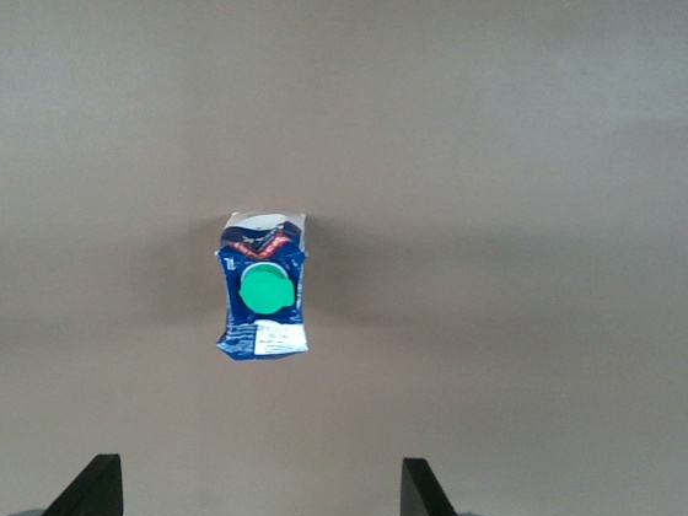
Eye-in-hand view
Query: Compute the displacement from the fingertips to the round green cap in the end-effector frame. No need to be exact.
Result: left by 8 millimeters, up by 50 millimeters, forward by 148 millimeters
